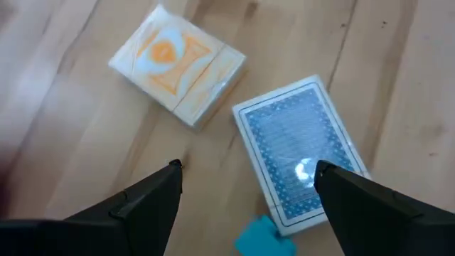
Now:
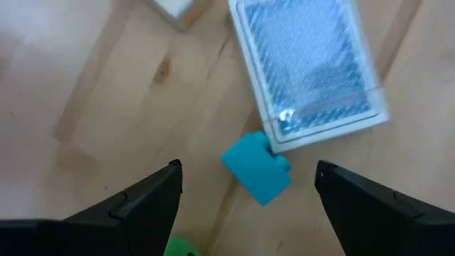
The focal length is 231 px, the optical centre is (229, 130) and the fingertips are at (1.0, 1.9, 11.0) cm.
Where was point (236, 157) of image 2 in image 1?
[248, 243]
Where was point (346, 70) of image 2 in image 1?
[336, 157]
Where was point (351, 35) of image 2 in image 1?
[335, 129]
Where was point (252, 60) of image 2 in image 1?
[255, 153]
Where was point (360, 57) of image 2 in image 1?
[345, 145]
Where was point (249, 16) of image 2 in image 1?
[249, 120]
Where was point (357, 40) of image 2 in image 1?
[340, 134]
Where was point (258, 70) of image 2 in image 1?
[260, 161]
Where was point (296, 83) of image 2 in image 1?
[294, 172]
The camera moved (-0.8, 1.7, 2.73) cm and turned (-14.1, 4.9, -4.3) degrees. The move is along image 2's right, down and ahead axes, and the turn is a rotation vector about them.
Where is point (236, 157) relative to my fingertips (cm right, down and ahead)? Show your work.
In image 1: (248, 243)
Lens distortion: small
Corrected for the turn = (248, 243) rotated by (14.1, -4.9, 4.3) degrees = (222, 179)
Disparity in y = 179 − 157 = 22 px
Pixels from centre = 179 − 130 = 49 px
Depth = (focal length × move down − pixels from centre × move ahead) ÷ disparity = (231 × 1.7 − 49 × 2.73) ÷ 22 = (392.7 − 133.77) ÷ 22 = 258.93 ÷ 22 = 11.8 cm
Right of the camera = (x − centre x) × depth ÷ focal length = (236 − 229) × 11.8 ÷ 231 = 0.4 cm
Down from the camera = (y − centre y) × depth ÷ focal length = (157 − 130) × 11.8 ÷ 231 = 1.4 cm
Offset = (right, down, depth) − fingertips = (0.4, 1.4, 11.8) − (1.0, 1.9, 11.0) = (-0.6, -0.5, 0.8) cm
If I closed now, would that point be between the fingertips? maybe
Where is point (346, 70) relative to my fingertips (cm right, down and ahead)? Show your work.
In image 1: (336, 157)
Lens distortion: small
Corrected for the turn = (336, 157) rotated by (14.1, -4.9, 4.3) degrees = (312, 107)
Disparity in y = 107 − 70 = 37 px
Pixels from centre = 107 − 130 = -23 px
Depth = (focal length × move down − pixels from centre × move ahead) ÷ disparity = (231 × 1.7 − (-23) × 2.73) ÷ 37 = (392.7 − (-62.79)) ÷ 37 = 455.49 ÷ 37 = 12.3 cm
Right of the camera = (x − centre x) × depth ÷ focal length = (346 − 229) × 12.3 ÷ 231 = 6.2 cm
Down from the camera = (y − centre y) × depth ÷ focal length = (70 − 130) × 12.3 ÷ 231 = -3.2 cm
Offset = (right, down, depth) − fingertips = (6.2, -3.2, 12.3) − (1.0, 1.9, 11.0) = (5.2, -5.1, 1.3) cm
If I closed now, would that point be between the fingertips? no
